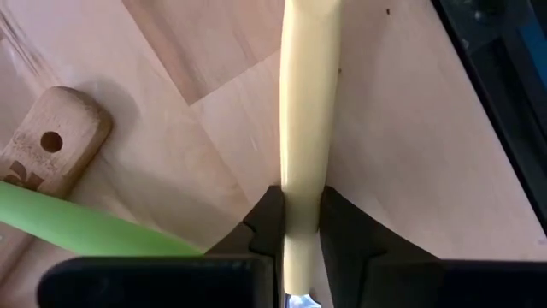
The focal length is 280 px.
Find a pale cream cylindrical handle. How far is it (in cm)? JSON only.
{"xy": [310, 41], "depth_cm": 8.0}
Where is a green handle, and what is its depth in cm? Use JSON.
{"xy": [86, 231], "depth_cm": 9.6}
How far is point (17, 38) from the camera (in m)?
0.101
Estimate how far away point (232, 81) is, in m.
0.103
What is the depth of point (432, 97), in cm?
10.4
